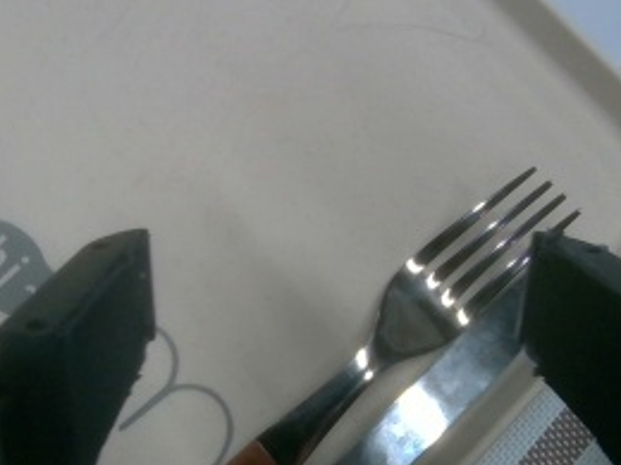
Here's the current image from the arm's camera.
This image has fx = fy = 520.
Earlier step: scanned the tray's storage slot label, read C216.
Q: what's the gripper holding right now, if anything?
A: nothing, jaws are open
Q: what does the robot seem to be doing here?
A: probably picking up or arranging cutlery
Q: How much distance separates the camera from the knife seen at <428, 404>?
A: Approx. 0.146 m
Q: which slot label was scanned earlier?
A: C216
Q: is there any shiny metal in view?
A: yes, there is
